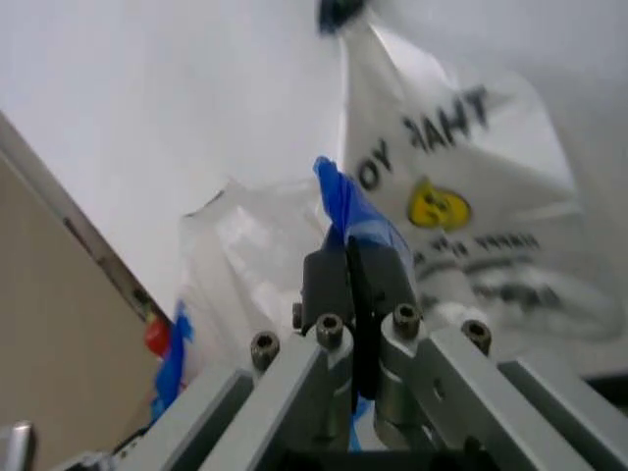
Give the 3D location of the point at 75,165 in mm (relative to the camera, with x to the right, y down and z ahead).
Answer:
(-553, -126, 742)

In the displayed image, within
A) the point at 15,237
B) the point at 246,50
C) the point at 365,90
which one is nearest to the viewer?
the point at 365,90

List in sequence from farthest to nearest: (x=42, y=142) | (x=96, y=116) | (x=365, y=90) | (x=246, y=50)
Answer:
(x=42, y=142) > (x=96, y=116) > (x=246, y=50) > (x=365, y=90)

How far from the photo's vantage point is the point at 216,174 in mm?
582

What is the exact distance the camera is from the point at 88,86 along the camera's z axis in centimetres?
60.0

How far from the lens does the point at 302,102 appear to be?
1.492 feet

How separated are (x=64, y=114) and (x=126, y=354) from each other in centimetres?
172.4

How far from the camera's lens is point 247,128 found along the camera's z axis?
51.0 centimetres

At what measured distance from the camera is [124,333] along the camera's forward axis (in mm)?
2080

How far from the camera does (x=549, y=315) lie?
1.284ft

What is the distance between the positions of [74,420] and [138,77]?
6.143ft

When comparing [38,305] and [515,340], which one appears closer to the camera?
[515,340]

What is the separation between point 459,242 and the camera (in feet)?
1.422

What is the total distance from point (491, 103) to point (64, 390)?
7.420 feet

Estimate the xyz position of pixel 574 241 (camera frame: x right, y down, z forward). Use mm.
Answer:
(270, 4, 322)

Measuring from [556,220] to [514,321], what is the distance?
15.0 centimetres

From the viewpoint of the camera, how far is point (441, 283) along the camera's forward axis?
49.8 cm

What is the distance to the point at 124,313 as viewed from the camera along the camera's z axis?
211.2cm

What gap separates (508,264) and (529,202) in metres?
0.091

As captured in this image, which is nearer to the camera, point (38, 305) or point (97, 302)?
point (38, 305)

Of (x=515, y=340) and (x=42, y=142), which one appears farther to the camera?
(x=42, y=142)

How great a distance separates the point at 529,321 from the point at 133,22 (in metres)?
0.663

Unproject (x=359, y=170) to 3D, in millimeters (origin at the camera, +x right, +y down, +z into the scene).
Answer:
(65, -67, 423)
